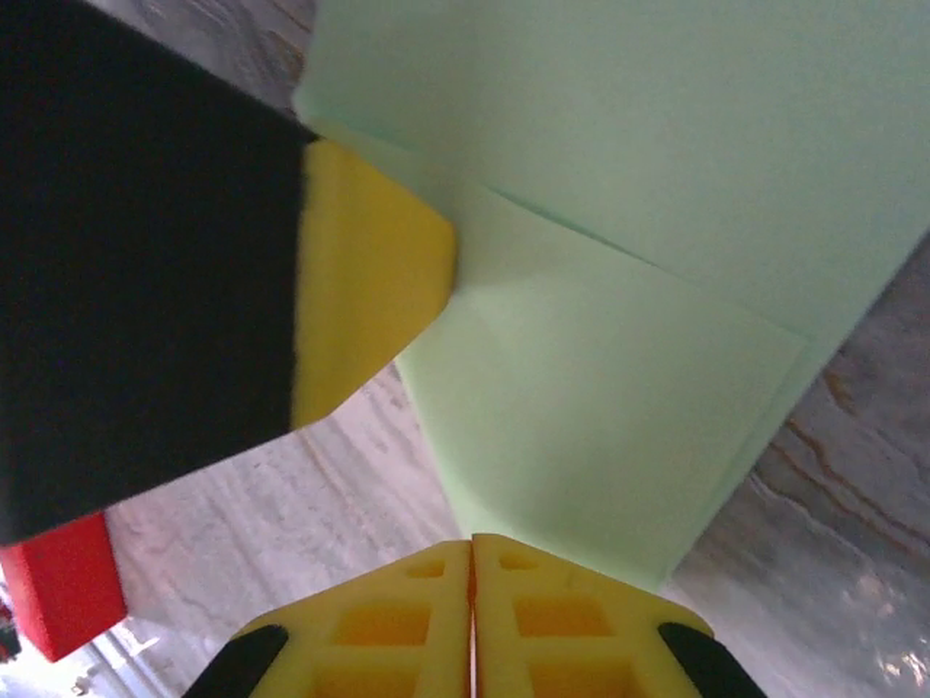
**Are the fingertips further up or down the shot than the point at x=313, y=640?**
In the shot, the fingertips appear further up.

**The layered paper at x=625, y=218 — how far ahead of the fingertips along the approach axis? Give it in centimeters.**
1.2 centimeters along the approach axis.

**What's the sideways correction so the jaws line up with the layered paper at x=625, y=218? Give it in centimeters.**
Approximately 2.2 centimeters right.

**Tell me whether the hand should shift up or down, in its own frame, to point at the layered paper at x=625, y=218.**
Move up.

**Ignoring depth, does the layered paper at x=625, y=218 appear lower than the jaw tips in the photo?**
No.

